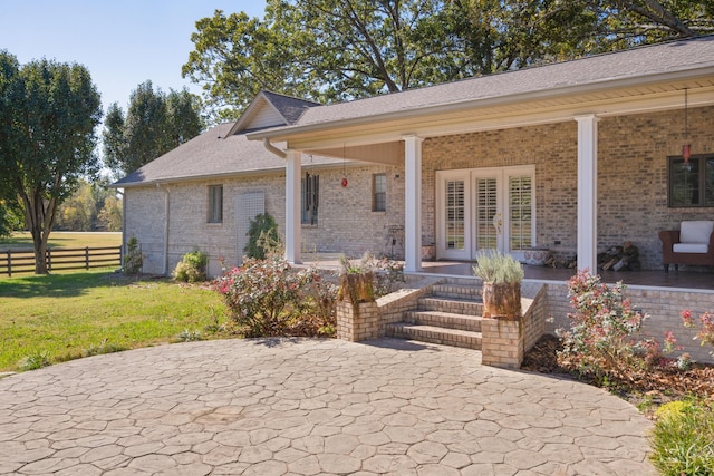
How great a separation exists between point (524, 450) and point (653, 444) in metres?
0.95

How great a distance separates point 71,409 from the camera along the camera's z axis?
16.0 feet

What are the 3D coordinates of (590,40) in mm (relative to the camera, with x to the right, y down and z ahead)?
(7694, -6500, 17188)

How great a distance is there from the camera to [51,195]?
20219 mm

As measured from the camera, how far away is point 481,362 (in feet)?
20.7

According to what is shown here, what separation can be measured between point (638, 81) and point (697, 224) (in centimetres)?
406

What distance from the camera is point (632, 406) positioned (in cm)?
492

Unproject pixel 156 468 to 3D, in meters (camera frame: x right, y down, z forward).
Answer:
(-1.39, 1.61, 3.63)

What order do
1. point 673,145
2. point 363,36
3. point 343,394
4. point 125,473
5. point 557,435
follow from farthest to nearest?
point 363,36
point 673,145
point 343,394
point 557,435
point 125,473

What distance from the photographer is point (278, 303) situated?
8.30 metres

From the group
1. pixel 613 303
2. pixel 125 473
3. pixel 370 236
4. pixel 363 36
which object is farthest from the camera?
pixel 363 36

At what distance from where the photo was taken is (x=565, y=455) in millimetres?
3854

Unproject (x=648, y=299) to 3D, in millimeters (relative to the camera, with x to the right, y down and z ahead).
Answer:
(3948, 830, 7066)

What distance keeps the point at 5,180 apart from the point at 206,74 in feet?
37.1

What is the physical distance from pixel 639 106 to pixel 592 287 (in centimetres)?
273

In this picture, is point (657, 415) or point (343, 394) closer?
point (657, 415)

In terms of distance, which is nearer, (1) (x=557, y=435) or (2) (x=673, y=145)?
(1) (x=557, y=435)

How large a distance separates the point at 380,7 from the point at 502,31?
275 inches

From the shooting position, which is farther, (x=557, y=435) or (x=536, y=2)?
(x=536, y=2)

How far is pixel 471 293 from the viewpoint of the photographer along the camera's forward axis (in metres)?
8.24

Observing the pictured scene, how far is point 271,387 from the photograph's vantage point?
5.46m

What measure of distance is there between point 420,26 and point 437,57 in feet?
4.97

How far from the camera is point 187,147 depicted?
21.8 metres
